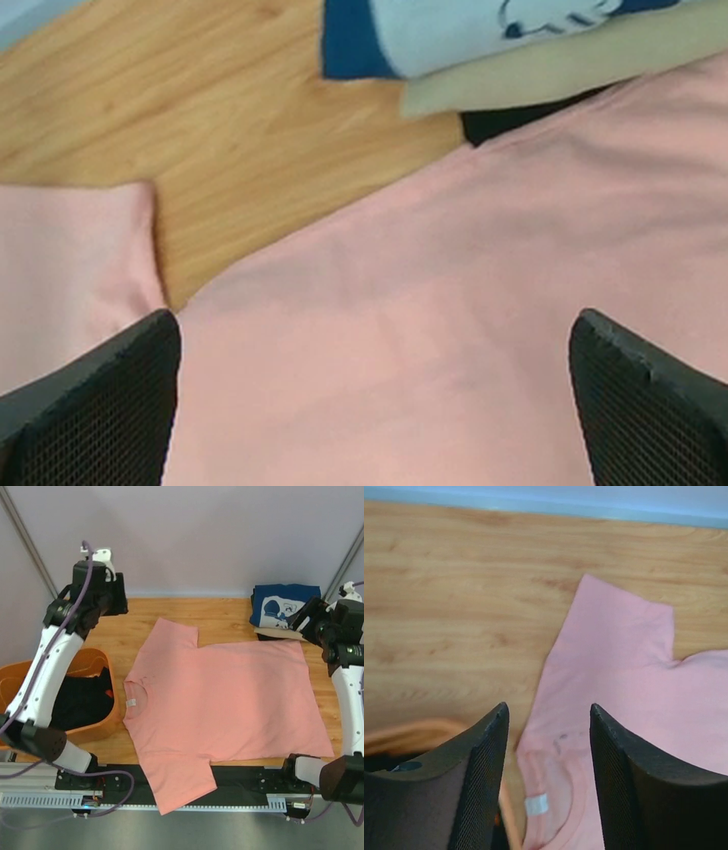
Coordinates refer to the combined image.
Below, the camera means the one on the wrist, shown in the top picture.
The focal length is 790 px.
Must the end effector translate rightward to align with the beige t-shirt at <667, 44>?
yes
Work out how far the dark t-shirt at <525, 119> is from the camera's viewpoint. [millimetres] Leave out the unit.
413
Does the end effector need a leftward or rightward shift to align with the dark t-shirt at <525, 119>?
right
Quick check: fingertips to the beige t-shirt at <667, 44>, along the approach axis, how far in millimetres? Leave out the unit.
203
